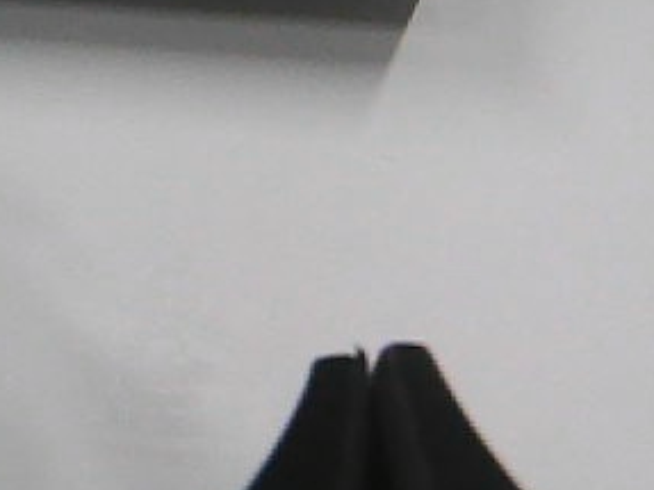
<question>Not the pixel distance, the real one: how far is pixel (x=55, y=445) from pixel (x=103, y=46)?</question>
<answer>215 millimeters</answer>
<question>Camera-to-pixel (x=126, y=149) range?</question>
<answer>570 millimeters</answer>
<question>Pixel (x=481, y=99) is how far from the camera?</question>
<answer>532 millimeters</answer>
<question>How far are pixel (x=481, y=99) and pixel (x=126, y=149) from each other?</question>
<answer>182 millimeters</answer>
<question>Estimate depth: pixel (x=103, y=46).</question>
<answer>560 millimeters</answer>
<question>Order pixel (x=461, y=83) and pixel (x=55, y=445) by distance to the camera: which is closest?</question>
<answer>pixel (x=461, y=83)</answer>
